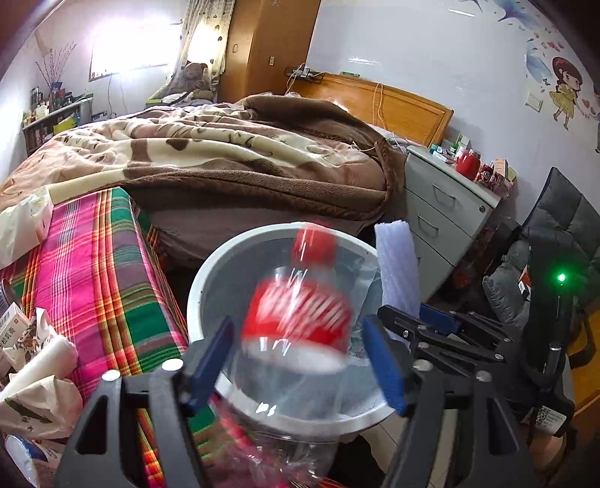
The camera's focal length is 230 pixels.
Question: Give the depth of the point at [418, 164] relative to the camera.
1. 463 mm
2. 718 mm
3. 1112 mm
Answer: 2. 718 mm

Question: What is the depth value of the point at [273, 82]?
1. 1002 mm
2. 1547 mm
Answer: 2. 1547 mm

Question: What is the depth value of the point at [126, 393]?
1. 57 mm
2. 26 mm
Answer: 1. 57 mm

Question: please estimate depth for the point at [121, 197]
1. 89 mm
2. 159 mm
3. 282 mm
Answer: 3. 282 mm

Question: Next: the point at [162, 224] or the point at [458, 287], which is closer to the camera?
1. the point at [162, 224]
2. the point at [458, 287]
Answer: 1. the point at [162, 224]

Question: Find the depth of the point at [393, 75].
1. 1024 mm
2. 492 mm
3. 2131 mm
4. 4434 mm
Answer: 1. 1024 mm

Question: Say how far the point at [162, 224] is from the point at [126, 393].
1. 842 mm
2. 418 mm
Answer: 2. 418 mm

